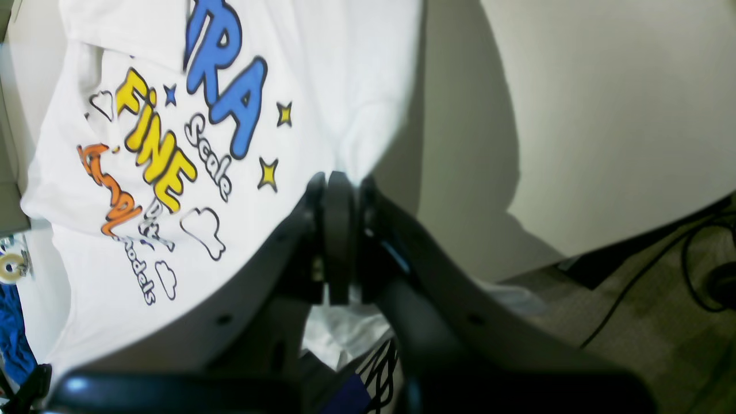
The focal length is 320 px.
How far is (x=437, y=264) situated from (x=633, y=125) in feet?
0.401

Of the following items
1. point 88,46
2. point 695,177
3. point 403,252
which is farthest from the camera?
point 88,46

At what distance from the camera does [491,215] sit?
165 millimetres

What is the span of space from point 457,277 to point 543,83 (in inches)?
4.86

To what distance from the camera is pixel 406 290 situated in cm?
7.8

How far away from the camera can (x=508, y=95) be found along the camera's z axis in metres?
0.155

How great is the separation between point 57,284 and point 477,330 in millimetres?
697

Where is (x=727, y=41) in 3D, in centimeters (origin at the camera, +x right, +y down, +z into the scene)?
(13.7, -6.3, 11.6)

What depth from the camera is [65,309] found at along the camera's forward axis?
1.631ft

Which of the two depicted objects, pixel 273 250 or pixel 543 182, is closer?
pixel 273 250

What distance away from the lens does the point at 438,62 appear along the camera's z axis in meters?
0.170

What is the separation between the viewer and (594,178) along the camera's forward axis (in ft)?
0.464

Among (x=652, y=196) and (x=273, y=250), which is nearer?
(x=273, y=250)

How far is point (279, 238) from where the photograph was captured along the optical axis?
0.281ft

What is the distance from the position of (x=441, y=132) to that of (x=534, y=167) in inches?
1.99

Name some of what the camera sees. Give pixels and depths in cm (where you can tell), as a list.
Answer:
- table (604, 86): 13.7 cm
- t-shirt (322, 86)

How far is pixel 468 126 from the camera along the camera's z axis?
0.166 metres

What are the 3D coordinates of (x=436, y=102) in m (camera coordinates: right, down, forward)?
(0.038, -0.058, 0.173)
